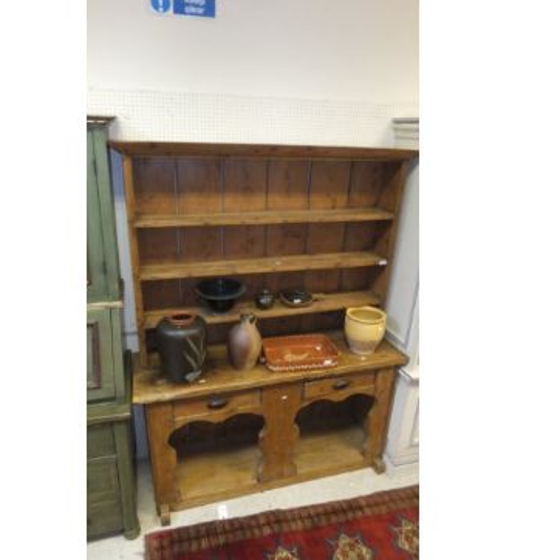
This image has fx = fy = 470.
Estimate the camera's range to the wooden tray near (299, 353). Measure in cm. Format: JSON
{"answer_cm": 276.5}
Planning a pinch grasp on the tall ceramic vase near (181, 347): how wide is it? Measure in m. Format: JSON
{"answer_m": 0.234}
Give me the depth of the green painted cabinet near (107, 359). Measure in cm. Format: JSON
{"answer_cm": 230.0}
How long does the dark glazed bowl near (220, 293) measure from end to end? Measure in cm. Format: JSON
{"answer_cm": 27.5}
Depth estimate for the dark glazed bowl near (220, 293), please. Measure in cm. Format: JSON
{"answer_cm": 273.0}
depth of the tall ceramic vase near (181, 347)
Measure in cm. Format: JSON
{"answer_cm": 236.4}
